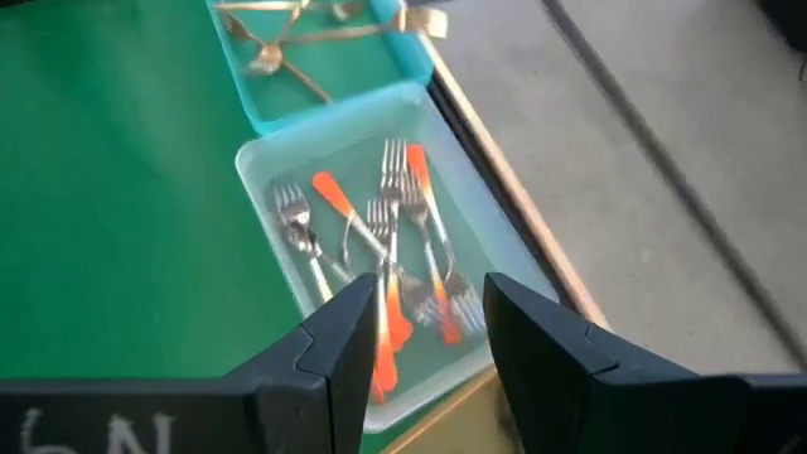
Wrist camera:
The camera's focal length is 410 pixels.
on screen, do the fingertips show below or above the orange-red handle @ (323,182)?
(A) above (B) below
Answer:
(B) below
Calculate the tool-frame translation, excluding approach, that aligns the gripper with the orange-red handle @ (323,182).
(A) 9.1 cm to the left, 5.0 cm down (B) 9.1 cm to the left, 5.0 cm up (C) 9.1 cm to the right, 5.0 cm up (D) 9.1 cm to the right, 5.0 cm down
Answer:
(A) 9.1 cm to the left, 5.0 cm down
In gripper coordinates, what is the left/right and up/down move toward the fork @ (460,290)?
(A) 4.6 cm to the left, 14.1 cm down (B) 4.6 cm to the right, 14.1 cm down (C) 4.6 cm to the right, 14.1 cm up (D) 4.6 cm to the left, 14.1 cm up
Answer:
(B) 4.6 cm to the right, 14.1 cm down
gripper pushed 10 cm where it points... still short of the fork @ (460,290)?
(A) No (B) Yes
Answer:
(B) Yes
